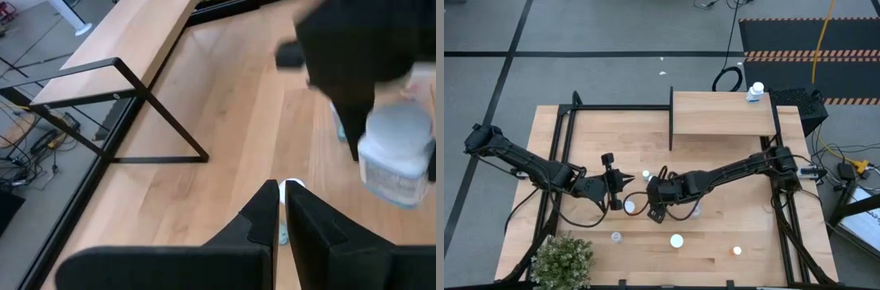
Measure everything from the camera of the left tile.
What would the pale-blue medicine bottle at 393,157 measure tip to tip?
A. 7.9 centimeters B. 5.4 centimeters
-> A
